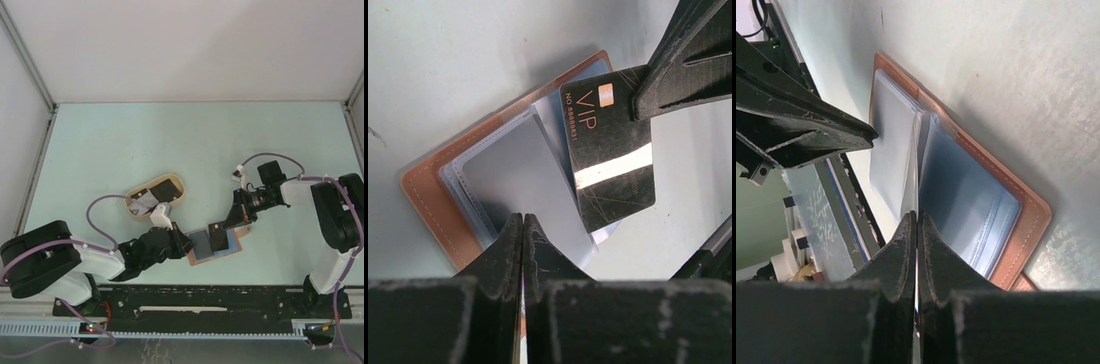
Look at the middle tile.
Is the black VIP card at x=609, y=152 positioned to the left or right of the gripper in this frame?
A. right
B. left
A
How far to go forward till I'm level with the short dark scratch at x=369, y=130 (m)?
0.012m
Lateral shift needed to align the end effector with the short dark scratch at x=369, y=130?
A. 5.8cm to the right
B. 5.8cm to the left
B
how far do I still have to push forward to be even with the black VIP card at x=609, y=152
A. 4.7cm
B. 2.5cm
A
